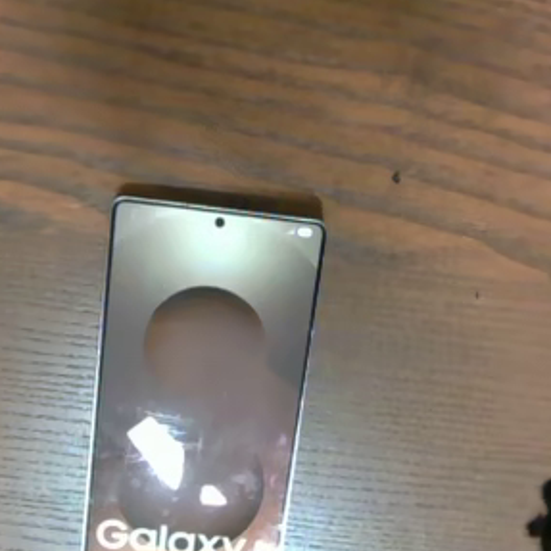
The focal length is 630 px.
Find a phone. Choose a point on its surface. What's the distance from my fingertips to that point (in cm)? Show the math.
Where the fingertips would meet: pixel (246, 513), depth ≈ 9.5 cm
Phone: pixel (212, 265), depth ≈ 22.1 cm
Ahead = object depth − fingertip depth = 22.1 − 9.5 = 12.6 cm
Right of the fingertips ≈ -1.3 cm
Down from the fingertips ≈ -4.3 cm
Distance = √(ahead² + right² + down²) = √(12.6² + (-1.3)² + (-4.3)²) = 13.4 cm
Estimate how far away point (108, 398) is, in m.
0.231
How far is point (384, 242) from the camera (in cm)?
23.5
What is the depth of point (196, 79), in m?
0.219
